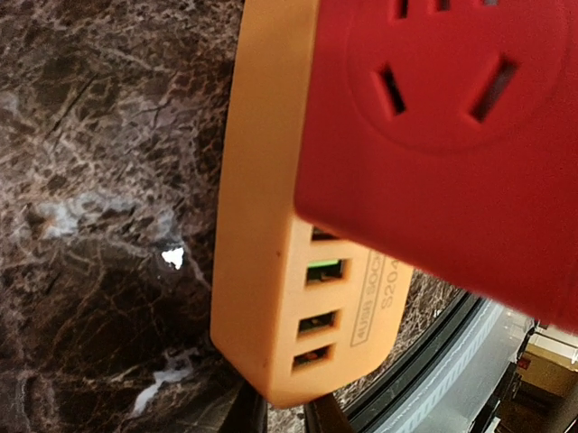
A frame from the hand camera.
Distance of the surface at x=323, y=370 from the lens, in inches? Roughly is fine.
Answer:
Approx. 3 in.
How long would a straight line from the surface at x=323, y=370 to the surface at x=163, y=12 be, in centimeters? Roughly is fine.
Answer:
Approx. 10 cm.
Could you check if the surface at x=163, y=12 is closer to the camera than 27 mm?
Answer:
No.
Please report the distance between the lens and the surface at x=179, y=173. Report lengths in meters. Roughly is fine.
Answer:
Approx. 0.07 m.
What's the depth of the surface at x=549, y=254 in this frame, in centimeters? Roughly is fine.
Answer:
Approx. 3 cm.
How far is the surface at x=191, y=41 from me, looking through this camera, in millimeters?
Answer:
Approx. 67 mm.
